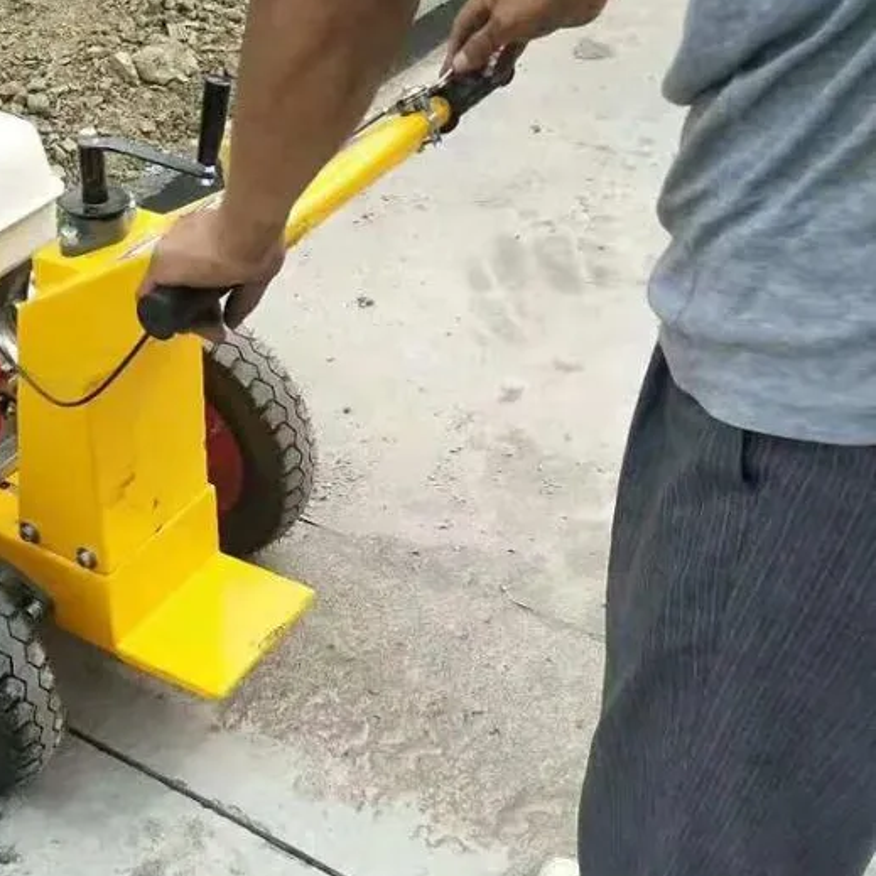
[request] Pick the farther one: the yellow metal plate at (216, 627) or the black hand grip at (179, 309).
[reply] the yellow metal plate
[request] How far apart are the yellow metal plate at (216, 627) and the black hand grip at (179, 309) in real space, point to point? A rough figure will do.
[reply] 63 cm
